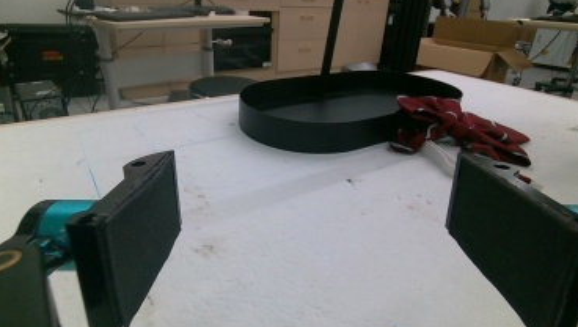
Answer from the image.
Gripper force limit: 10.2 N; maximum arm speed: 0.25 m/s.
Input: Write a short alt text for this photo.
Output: Robot gripper facing items on a white table
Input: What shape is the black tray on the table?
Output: It is a long oval with rounded ends and a raised rim.
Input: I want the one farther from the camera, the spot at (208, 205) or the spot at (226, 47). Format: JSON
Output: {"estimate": "spot at (226, 47)"}
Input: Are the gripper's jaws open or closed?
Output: Open
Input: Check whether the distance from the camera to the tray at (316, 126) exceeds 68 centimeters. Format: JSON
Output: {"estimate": false}
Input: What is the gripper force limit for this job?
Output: 10.2 N
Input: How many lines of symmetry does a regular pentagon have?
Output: A regular pentagon has five lines of symmetry.
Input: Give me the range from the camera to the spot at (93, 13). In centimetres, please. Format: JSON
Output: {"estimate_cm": 143.6}
